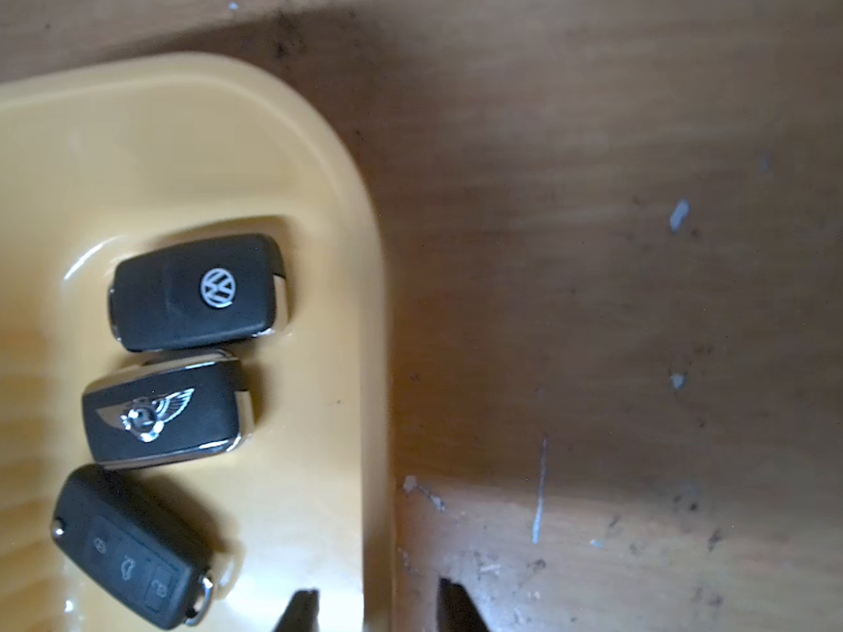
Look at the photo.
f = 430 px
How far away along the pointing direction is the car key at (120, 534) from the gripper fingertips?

Estimated 0.044 m.

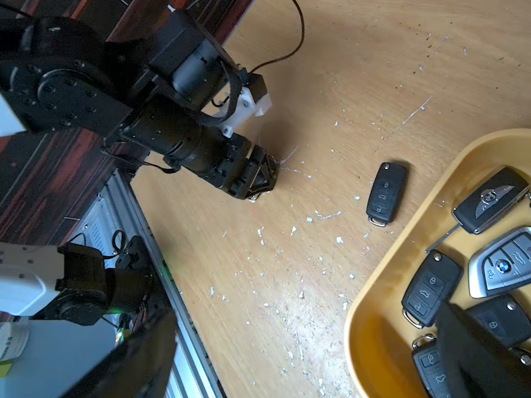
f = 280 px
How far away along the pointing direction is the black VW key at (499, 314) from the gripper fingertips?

Estimated 0.092 m.

